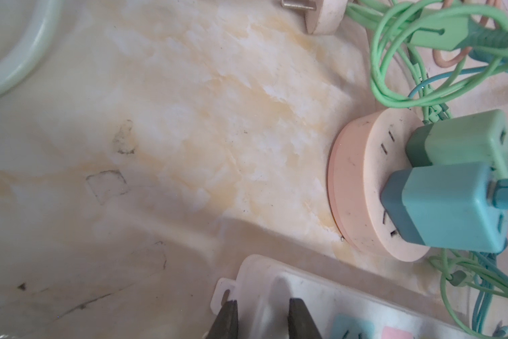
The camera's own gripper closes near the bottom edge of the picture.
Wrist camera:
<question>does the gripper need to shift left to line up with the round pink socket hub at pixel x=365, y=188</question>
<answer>no</answer>
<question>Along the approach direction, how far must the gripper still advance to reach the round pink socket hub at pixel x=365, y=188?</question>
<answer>Approximately 5.6 cm.</answer>
